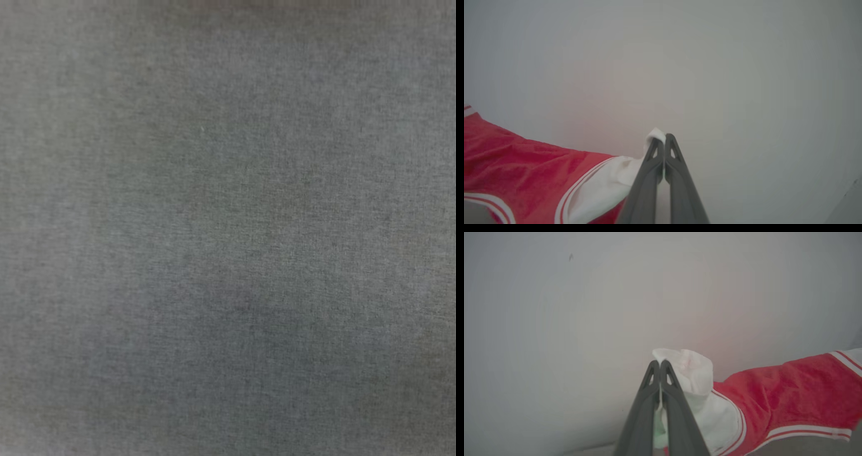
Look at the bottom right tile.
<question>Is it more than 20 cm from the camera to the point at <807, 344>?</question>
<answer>yes</answer>
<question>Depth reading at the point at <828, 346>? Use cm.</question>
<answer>approx. 40.0 cm</answer>
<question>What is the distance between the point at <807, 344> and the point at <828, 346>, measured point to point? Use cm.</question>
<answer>approx. 6.8 cm</answer>
